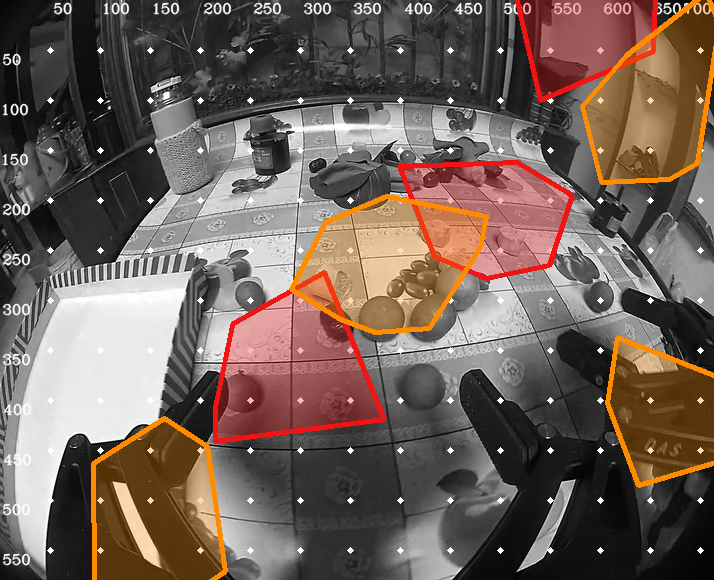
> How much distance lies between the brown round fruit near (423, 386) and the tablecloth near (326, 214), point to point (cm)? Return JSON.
{"estimate_cm": 21.0}
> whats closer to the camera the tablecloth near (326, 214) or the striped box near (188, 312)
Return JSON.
{"estimate": "striped box"}
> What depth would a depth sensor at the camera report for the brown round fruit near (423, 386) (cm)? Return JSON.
{"estimate_cm": 14.5}
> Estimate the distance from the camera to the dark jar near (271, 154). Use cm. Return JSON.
{"estimate_cm": 34.9}
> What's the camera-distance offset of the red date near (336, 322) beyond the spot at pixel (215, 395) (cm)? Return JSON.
{"estimate_cm": 8.6}
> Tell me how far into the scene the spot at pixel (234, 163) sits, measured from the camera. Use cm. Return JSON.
{"estimate_cm": 42.3}
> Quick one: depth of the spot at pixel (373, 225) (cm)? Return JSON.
{"estimate_cm": 27.6}
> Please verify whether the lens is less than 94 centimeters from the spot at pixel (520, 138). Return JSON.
{"estimate": true}
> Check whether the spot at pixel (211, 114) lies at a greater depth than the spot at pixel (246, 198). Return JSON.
{"estimate": true}
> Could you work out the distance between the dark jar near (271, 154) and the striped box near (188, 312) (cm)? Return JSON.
{"estimate_cm": 27.4}
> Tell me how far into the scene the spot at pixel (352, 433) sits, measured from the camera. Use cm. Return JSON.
{"estimate_cm": 14.5}
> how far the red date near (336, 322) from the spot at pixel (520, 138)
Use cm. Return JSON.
{"estimate_cm": 60.6}
